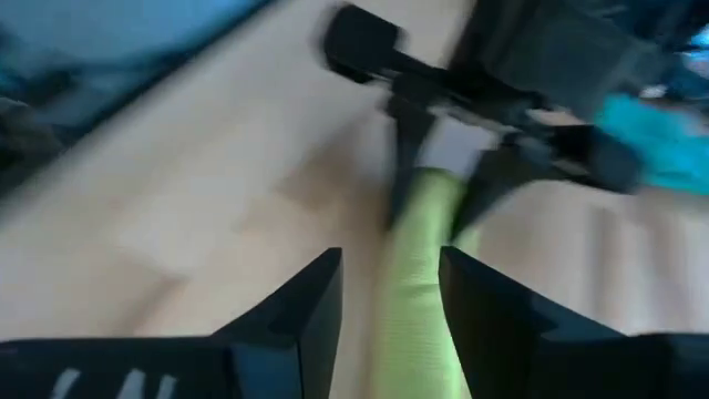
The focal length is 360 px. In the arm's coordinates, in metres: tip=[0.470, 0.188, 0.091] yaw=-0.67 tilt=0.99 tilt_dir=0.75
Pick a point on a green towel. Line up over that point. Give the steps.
Green towel: pixel (417, 365)
Spot straight below the gripper: (336, 338)
Gap right in the picture ≈ 0.042 m
Gap up in the picture ≈ -0.011 m
Picture right, in the arm's axes = (cos(yaw), sin(yaw)) = (cos(-0.67), sin(-0.67)) = (0.784, -0.621)
Picture up, in the arm's axes = (-sin(yaw), cos(yaw)) = (0.621, 0.784)
Move = gap right × picture right + gap up × picture up = 0.042 × (0.784, -0.621) + (-0.011) × (0.621, 0.784) = (0.026, -0.035) m
Target = tip + move = (0.470, 0.188) + (0.026, -0.035) = (0.496, 0.153) m
Length of the move = √(0.026² + (-0.035)²) = 0.044 m
Lined up to begin with (within 0.02 m)? 0.044 ≥ 0.02, so no
